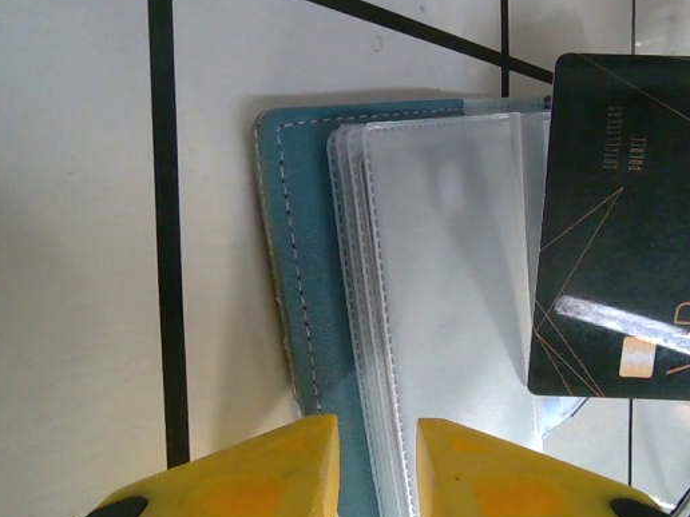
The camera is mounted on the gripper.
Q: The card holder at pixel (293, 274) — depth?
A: 9.5 centimeters
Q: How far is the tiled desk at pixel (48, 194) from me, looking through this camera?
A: 7.3 centimeters
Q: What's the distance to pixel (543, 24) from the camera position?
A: 16.1 centimeters
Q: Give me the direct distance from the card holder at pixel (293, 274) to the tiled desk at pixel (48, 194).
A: 4.0 centimeters
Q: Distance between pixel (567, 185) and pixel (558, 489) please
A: 8.0 centimeters
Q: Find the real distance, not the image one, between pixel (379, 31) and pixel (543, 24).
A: 7.6 centimeters
